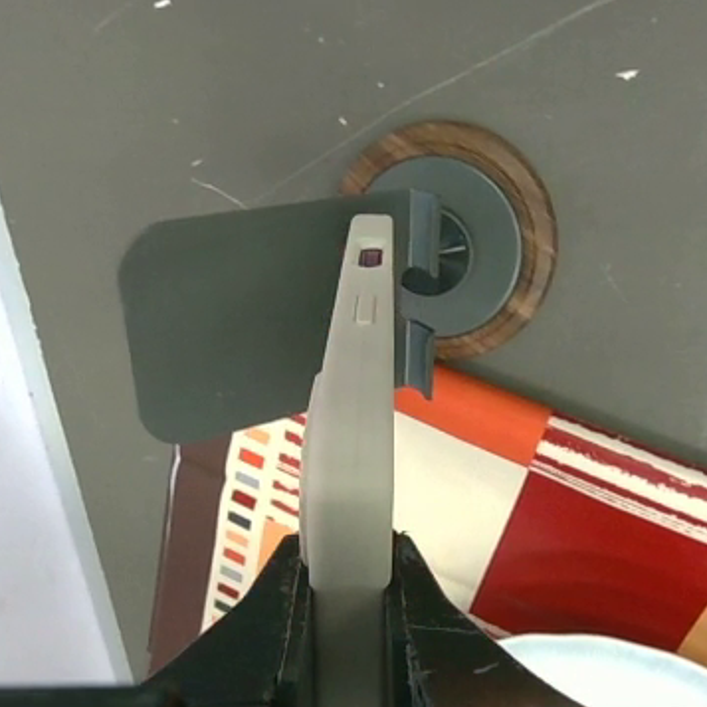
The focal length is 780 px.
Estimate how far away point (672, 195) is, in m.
0.27
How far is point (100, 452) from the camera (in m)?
0.45
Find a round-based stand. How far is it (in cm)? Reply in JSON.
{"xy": [500, 232], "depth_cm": 29.2}
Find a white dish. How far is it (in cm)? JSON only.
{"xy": [608, 674], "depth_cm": 33.4}
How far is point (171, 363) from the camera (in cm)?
22.0
